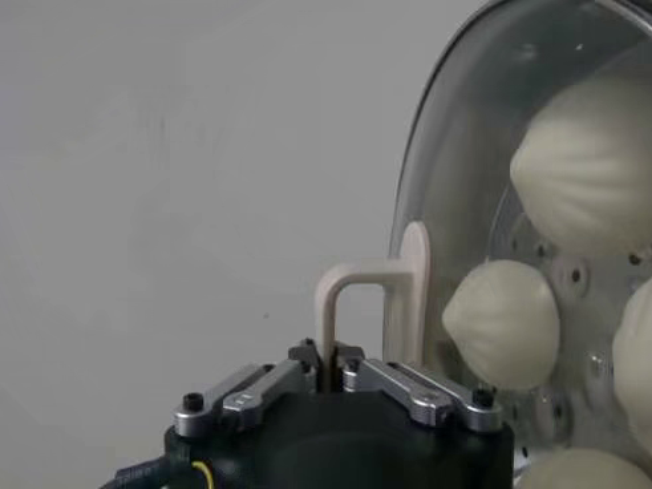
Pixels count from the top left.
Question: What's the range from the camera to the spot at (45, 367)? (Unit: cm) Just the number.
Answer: 52.7

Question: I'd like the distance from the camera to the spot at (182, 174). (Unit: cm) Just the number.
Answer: 52.2

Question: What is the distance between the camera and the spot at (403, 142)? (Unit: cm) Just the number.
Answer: 53.5

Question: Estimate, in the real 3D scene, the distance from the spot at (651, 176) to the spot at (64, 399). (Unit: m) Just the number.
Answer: 0.623

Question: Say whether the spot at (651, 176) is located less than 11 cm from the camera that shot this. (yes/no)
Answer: No

